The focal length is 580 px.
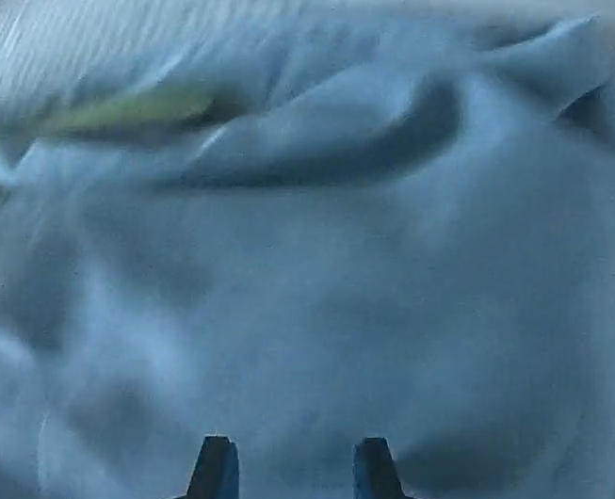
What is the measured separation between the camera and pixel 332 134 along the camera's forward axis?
143mm

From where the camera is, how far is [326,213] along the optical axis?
136 mm

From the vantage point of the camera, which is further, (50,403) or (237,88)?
(237,88)

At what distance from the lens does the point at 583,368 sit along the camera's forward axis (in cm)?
11.0

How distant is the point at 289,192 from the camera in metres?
0.14

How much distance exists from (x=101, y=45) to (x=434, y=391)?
209 mm

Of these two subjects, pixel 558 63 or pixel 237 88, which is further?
pixel 237 88

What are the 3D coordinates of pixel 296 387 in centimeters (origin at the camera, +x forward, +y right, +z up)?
(12.1, -0.2, -2.9)

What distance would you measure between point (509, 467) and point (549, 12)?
14.4 cm

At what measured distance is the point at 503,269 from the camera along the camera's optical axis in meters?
0.12

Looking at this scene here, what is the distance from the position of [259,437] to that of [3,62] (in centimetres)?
25.5

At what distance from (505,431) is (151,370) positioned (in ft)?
0.26

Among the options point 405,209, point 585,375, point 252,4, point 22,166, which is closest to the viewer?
point 585,375

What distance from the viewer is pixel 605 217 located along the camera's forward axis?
121 mm

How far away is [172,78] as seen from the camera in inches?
8.08

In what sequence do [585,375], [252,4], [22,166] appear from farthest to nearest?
[252,4], [22,166], [585,375]

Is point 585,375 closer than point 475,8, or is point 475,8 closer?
point 585,375

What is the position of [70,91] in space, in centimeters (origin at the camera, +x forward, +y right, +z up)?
(22.9, -10.1, 7.0)

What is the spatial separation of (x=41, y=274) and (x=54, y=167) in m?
0.04

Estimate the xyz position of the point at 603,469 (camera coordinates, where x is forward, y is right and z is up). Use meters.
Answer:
(0.101, 0.061, -0.044)

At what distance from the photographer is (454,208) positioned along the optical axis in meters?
0.13

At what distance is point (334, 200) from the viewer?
5.41 inches

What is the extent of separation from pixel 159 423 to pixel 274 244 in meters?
0.05
